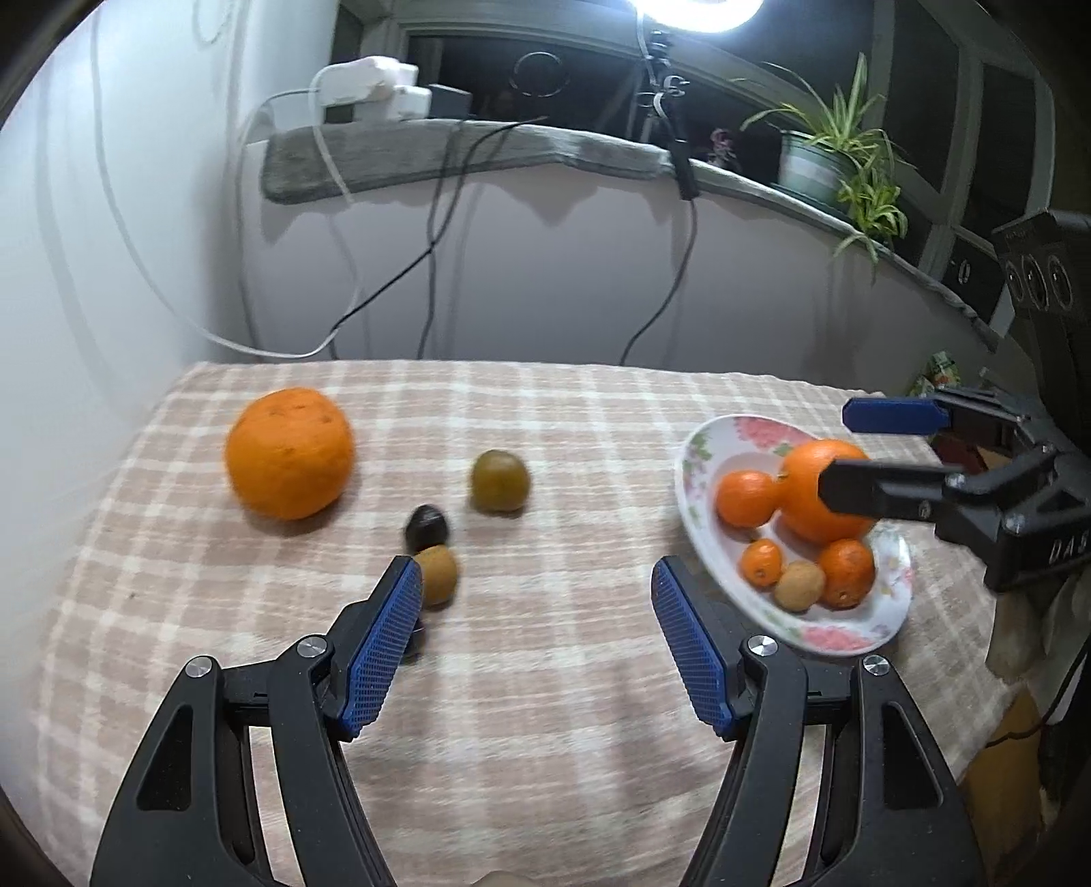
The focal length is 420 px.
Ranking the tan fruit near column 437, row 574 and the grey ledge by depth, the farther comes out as the grey ledge.
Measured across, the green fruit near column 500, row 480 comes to 32 mm.
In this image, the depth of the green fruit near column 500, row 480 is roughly 208 mm.
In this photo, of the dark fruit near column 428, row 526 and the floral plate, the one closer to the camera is the dark fruit.
